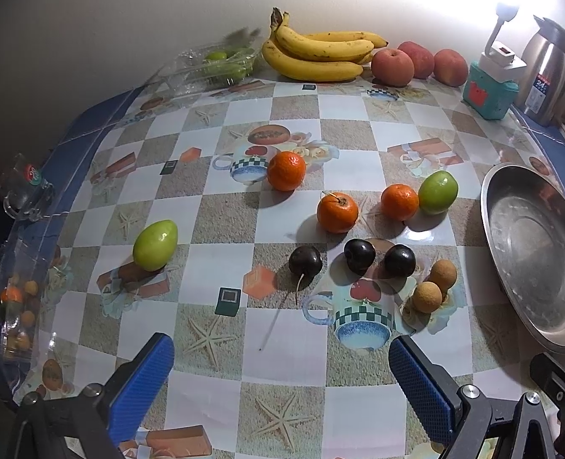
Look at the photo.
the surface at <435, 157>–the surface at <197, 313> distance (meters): 0.322
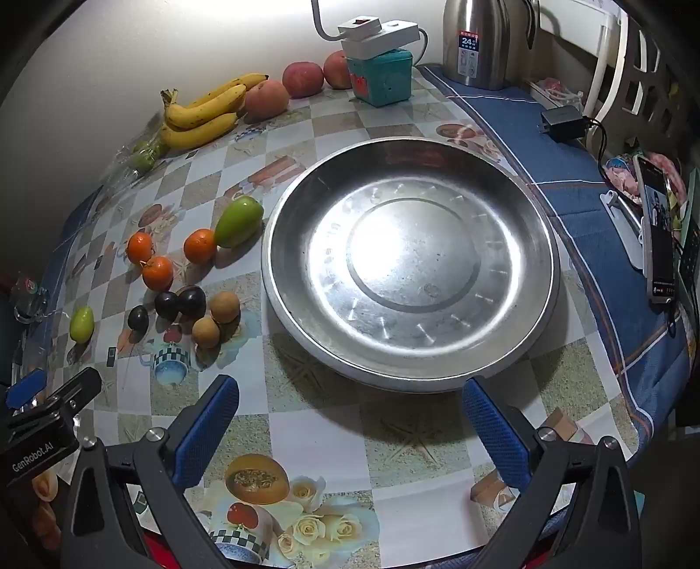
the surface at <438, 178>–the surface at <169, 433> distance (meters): 0.285
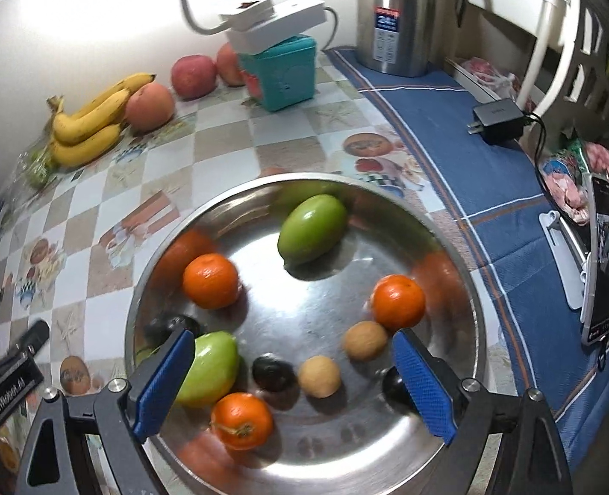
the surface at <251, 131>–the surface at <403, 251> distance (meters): 0.210
